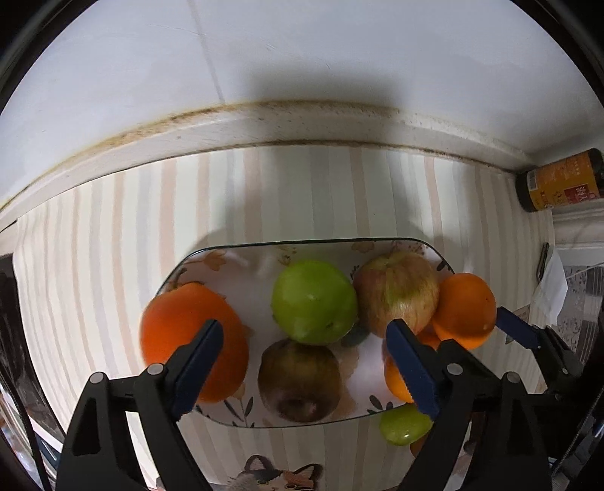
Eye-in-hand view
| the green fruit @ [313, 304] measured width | 53 millimeters |
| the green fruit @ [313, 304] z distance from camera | 130 millimeters |
